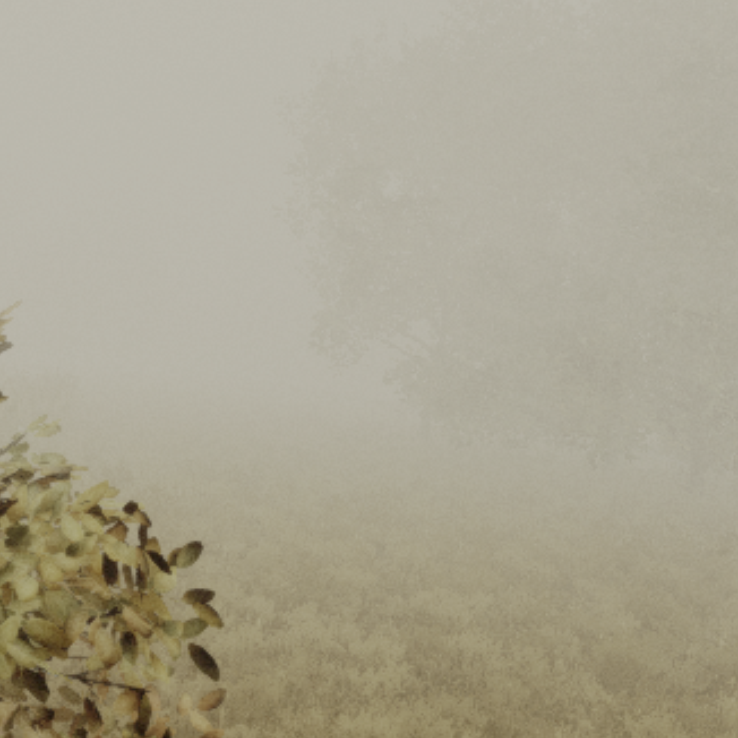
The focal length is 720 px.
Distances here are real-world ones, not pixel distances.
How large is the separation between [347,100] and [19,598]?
101 feet

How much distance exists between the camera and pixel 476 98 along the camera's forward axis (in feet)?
84.7

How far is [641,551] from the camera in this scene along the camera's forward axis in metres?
14.6

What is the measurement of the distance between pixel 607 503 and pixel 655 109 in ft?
40.2

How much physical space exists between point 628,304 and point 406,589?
17013mm

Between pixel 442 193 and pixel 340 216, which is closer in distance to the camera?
pixel 340 216

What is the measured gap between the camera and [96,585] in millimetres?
2700

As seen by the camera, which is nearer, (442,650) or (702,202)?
(442,650)

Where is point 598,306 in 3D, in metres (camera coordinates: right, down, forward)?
(7.65, -2.19, 27.01)

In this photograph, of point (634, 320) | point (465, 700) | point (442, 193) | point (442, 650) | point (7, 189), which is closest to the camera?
point (465, 700)

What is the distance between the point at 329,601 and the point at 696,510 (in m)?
15.3

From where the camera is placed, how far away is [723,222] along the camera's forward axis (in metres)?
19.7

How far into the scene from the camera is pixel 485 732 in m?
6.88

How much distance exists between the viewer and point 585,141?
26.1 metres

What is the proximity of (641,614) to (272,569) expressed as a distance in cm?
517

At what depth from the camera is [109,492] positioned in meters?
3.16

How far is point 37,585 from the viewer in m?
2.45

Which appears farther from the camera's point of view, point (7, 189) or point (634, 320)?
point (7, 189)

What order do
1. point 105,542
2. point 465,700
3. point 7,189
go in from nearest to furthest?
point 105,542
point 465,700
point 7,189

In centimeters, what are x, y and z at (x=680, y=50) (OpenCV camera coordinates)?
(907, -961, 2374)

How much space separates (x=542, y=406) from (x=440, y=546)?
54.7 ft
